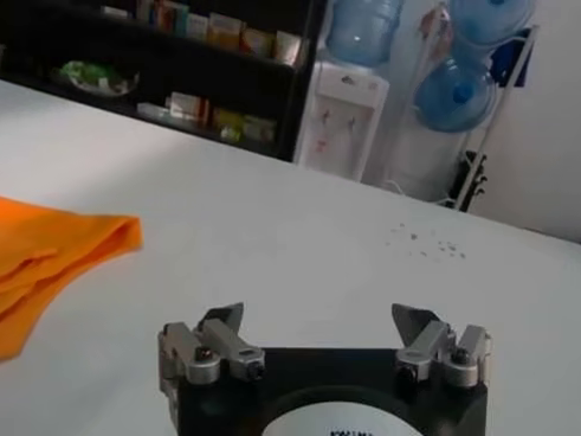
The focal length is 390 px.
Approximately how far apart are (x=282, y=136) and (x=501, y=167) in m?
1.09

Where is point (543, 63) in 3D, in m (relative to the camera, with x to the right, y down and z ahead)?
(1.099, -0.669, 1.642)

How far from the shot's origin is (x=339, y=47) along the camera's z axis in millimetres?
1528

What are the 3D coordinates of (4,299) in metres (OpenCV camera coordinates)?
(-0.208, 0.059, 0.284)

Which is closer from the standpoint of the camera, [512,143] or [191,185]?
[191,185]

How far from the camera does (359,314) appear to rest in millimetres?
367

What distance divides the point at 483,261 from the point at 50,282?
0.50m

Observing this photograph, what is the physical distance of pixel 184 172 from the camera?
22.19 inches

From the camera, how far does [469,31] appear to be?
134.2cm

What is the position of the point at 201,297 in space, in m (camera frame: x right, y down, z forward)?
(-0.078, 0.070, 0.343)

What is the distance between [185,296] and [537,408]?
0.31m

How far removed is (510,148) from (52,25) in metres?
2.33

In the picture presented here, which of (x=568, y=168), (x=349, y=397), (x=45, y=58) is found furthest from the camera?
(x=45, y=58)

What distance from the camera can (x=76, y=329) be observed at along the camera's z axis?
0.28 meters

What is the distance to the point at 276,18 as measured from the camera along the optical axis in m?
1.76

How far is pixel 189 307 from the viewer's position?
329mm

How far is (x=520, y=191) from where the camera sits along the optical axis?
1891 mm

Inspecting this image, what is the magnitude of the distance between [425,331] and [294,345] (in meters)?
0.15

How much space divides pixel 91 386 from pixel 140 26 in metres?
1.78

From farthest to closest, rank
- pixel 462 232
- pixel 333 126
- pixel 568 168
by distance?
pixel 568 168, pixel 333 126, pixel 462 232

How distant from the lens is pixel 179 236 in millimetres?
417

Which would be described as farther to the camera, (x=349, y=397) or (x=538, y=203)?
(x=538, y=203)

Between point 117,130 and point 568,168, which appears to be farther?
point 568,168
